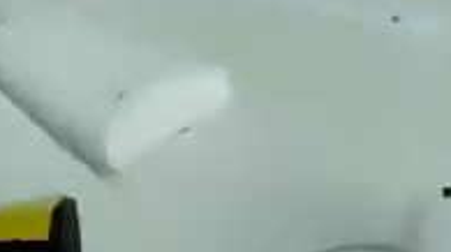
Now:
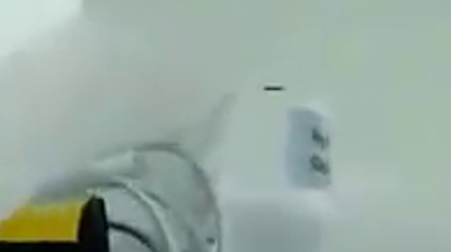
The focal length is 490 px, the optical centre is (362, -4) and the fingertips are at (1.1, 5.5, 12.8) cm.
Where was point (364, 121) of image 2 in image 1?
out of view
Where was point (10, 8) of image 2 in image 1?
[165, 102]
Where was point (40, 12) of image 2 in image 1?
[194, 107]
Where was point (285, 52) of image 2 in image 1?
[436, 148]
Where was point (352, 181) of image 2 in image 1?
out of view
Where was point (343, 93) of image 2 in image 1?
out of view
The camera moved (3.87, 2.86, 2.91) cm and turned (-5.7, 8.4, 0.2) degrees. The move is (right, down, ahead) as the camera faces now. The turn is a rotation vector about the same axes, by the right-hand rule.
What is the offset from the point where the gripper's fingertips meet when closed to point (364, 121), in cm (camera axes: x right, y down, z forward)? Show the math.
Match in image 1: out of view, so can't triangulate
Depth by eye ≈ 18.5 cm
Right of the camera = (x - centre x) × depth / focal length = (364 - 362) × 18.5 / 490 = 0.1 cm
Down from the camera = (y - centre y) × depth / focal length = (121 - (-4)) × 18.5 / 490 = 4.7 cm
From the fingertips = (right, down, depth) - fingertips = (0.1, 4.7, 18.5) - (1.1, 5.5, 12.8) = (-1.0, -0.8, 5.7) cm
Would the fingertips close on that exact spot? no
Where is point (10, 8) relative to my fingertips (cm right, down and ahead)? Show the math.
Match in image 1: (165, 102)
Lens distortion: too large to triangulate
Depth by eye ≈ 19.9 cm
Right of the camera ≈ -17.6 cm
Down from the camera ≈ 0.6 cm
From the fingertips = (right, down, depth) - fingertips = (-17.6, 0.6, 19.9) - (1.1, 5.5, 12.8) = (-18.7, -4.9, 7.1) cm
Would the fingertips close on that exact spot? no
